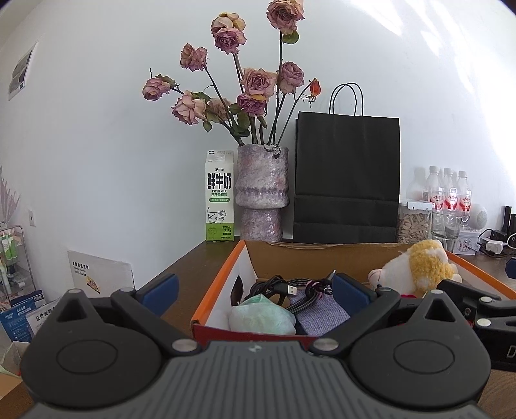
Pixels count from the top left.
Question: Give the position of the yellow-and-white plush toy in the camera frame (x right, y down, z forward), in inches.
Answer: 7.8, 2.8, 9.6

